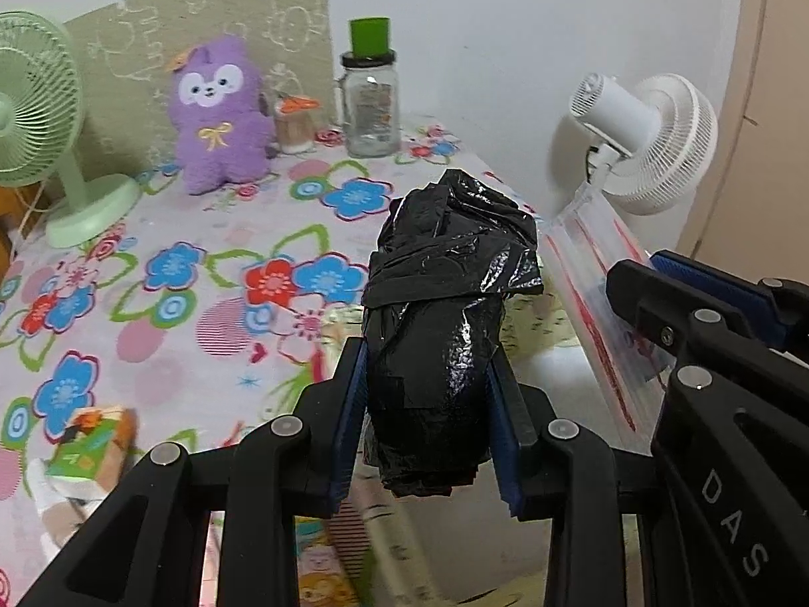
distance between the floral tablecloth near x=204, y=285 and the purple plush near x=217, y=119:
0.24 m
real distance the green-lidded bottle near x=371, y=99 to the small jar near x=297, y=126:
0.12 m
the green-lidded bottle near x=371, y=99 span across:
0.08 m
